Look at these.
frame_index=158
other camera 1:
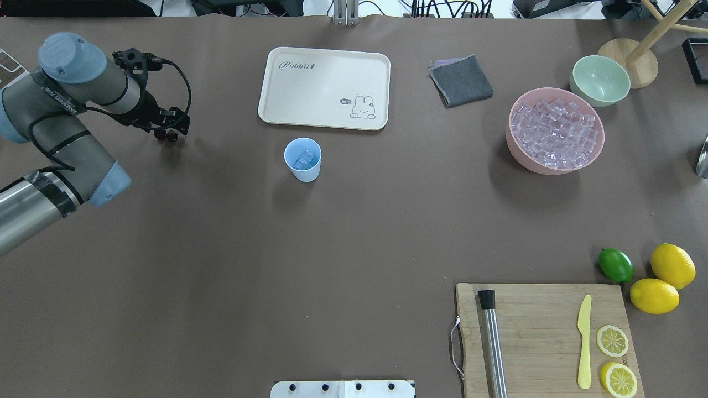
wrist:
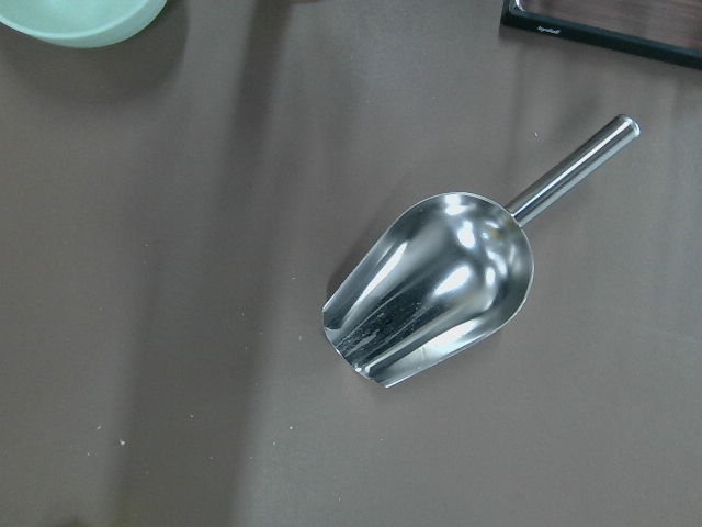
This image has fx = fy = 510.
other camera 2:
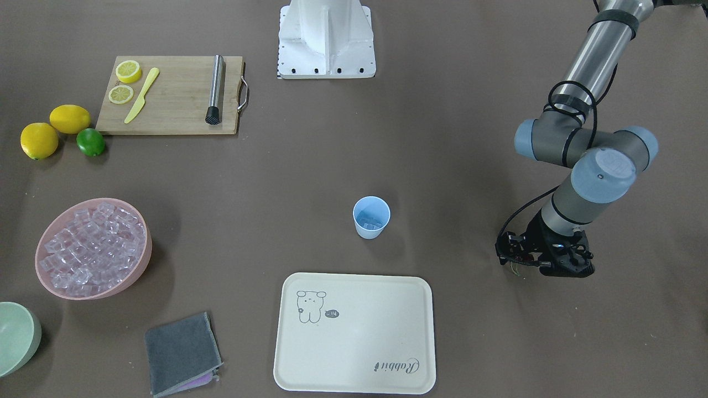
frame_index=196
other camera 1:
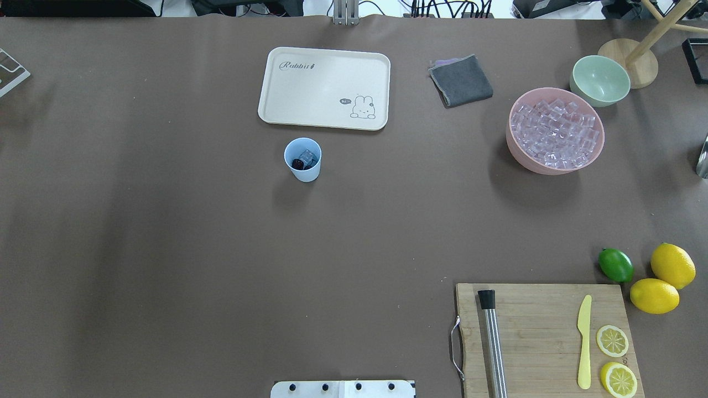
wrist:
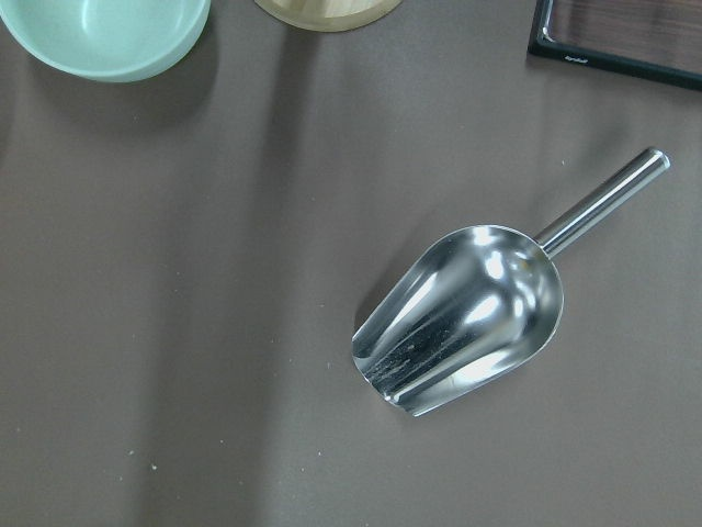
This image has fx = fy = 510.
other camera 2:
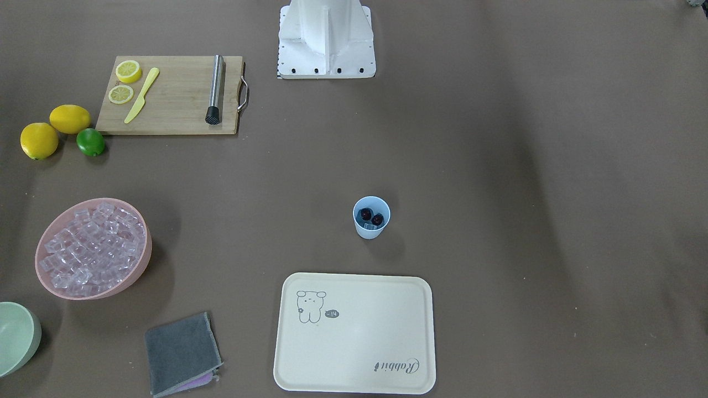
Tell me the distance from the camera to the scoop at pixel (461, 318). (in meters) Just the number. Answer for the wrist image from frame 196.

0.341

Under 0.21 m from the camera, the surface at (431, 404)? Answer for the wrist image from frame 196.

nope

